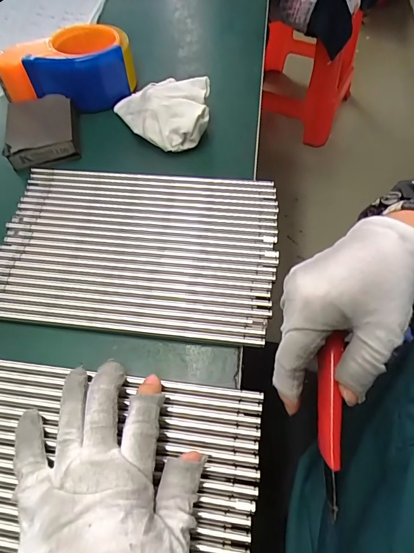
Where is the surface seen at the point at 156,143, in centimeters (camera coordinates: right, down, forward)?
(-5.2, -13.6, 38.3)

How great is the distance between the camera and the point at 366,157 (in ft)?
4.858

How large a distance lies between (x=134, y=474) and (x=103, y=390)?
5.5 cm

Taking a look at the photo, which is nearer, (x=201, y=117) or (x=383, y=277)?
(x=383, y=277)

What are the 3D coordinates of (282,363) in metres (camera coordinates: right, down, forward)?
(0.047, 0.055, 0.234)

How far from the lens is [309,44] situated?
1447mm

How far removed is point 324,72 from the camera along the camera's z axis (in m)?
1.283

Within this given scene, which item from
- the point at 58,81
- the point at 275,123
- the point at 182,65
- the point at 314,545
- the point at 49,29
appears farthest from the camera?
the point at 275,123

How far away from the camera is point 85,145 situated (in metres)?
0.405

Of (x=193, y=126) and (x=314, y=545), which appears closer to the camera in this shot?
(x=314, y=545)

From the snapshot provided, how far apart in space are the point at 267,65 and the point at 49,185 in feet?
4.674

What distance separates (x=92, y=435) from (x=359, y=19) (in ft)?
5.203

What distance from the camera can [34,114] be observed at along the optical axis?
40.6 cm

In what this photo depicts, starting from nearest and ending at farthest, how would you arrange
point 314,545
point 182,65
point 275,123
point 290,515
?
point 314,545 → point 290,515 → point 182,65 → point 275,123

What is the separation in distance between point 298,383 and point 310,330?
0.119ft

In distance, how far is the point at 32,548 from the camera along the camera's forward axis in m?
0.196

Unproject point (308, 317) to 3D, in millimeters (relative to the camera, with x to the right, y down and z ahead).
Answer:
(61, 25, 224)

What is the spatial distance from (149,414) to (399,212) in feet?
0.697

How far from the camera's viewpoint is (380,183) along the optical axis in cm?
146.2

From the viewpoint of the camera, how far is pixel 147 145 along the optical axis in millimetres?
390

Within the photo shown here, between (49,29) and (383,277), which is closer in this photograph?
(383,277)

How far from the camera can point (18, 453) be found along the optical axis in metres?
0.234

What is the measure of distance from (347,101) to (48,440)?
5.169ft
